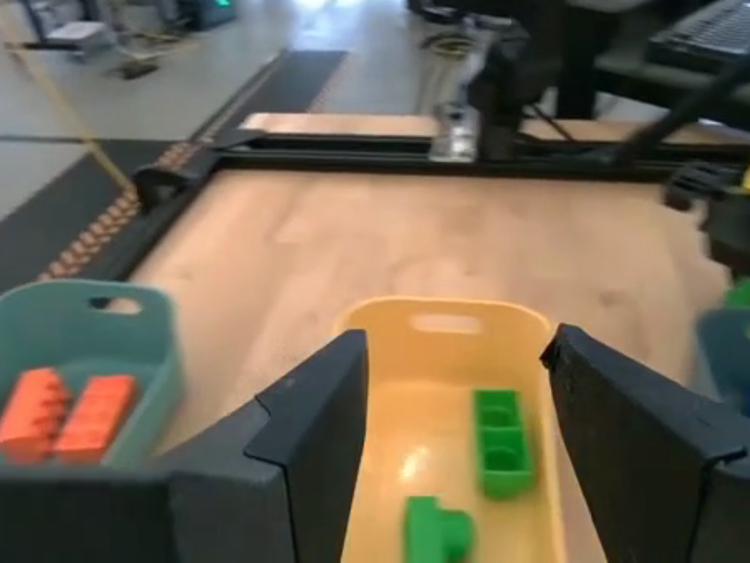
Which one, the green block seen at 506,456 or the teal bin seen at 45,326, is closer to the gripper's fingertips?
green block

where is the teal bin seen at 45,326 relative to the yellow bin seen at 455,346 in camera left/right, up/down, forward/back terms? [mm]
left 318, up 12 and forward 21

In this photo, is the gripper on the right or the left side of the orange block seen at 34,411?
right

To reach the orange block seen at 34,411, which vertical direction in the picture must the teal bin seen at 45,326 travel?
down

